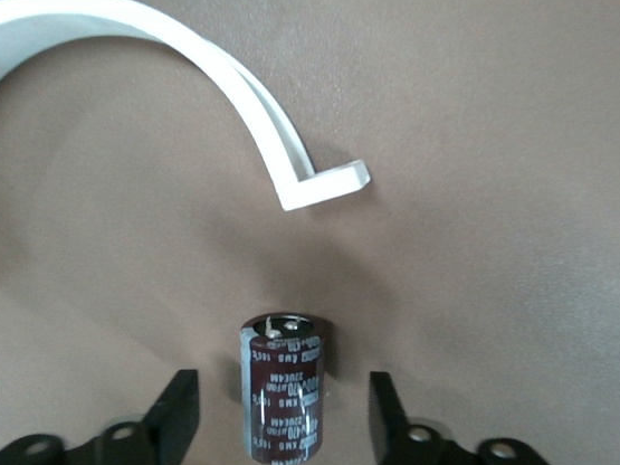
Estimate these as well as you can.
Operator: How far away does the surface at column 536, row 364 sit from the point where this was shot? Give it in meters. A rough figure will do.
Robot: 0.16 meters
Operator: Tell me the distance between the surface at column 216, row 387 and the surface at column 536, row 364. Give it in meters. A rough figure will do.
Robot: 0.13 meters
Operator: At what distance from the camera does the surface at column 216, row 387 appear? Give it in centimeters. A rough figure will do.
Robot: 18 centimeters
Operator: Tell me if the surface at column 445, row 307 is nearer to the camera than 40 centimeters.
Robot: Yes
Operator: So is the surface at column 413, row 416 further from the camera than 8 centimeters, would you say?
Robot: Yes
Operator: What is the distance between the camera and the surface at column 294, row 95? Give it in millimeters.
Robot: 154 millimeters
